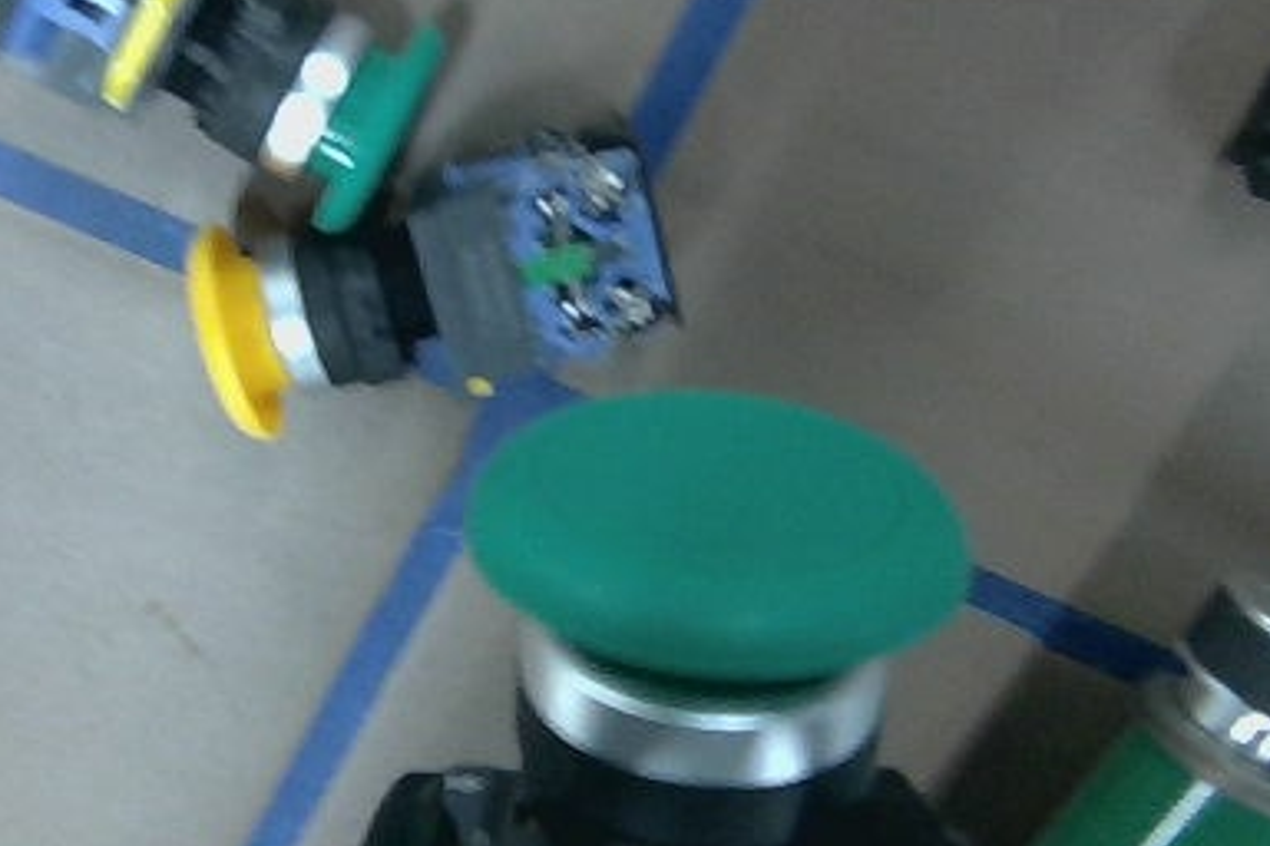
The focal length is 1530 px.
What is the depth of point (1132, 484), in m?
0.295
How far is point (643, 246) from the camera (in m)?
0.252
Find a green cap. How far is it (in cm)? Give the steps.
Location: (732, 540)
Edge pixels: (471, 538), (964, 538)
Apparent size = 964 − 471 = 493 px
Physical size ≈ 3.9 cm
Depth = focal length × physical size ÷ apparent size = 1530 × 3.9 ÷ 493 = 12.1 cm
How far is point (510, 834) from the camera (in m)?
0.135
